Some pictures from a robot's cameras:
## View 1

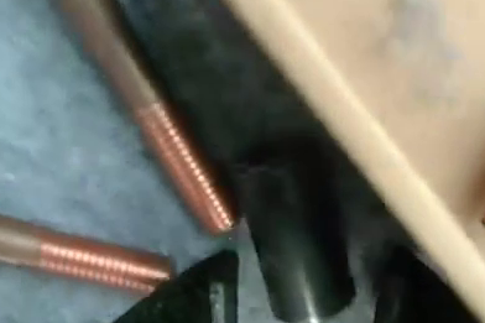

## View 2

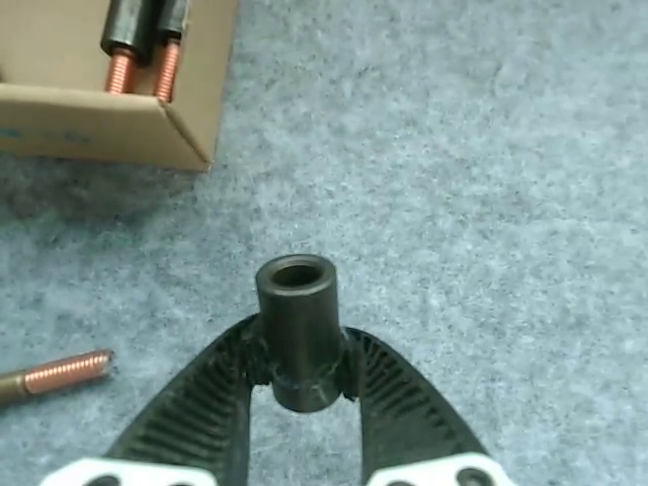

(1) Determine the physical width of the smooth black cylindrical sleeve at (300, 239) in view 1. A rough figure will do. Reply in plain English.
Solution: The smooth black cylindrical sleeve at (300, 239) in view 1 is approximately 18 mm in width.
